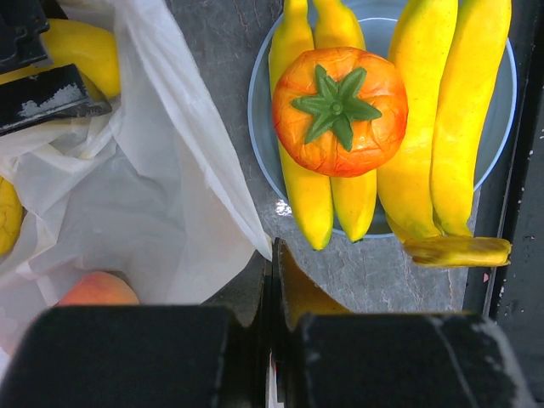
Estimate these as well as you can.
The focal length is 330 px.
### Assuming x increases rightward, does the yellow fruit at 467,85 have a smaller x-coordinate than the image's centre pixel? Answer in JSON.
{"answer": "no"}

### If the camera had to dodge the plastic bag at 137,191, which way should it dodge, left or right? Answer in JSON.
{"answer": "right"}

